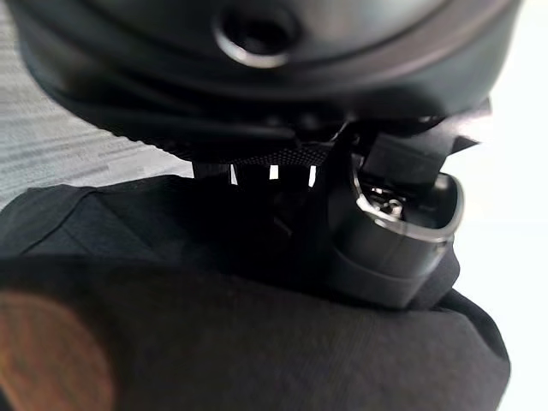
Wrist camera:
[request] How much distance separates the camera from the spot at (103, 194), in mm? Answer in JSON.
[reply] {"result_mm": 91}
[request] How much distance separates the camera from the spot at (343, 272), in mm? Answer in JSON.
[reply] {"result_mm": 67}
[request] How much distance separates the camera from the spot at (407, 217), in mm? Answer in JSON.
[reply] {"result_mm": 69}
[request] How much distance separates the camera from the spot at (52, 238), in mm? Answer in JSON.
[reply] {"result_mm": 79}
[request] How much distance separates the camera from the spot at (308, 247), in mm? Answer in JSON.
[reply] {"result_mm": 70}
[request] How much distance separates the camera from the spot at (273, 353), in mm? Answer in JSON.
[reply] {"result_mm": 54}
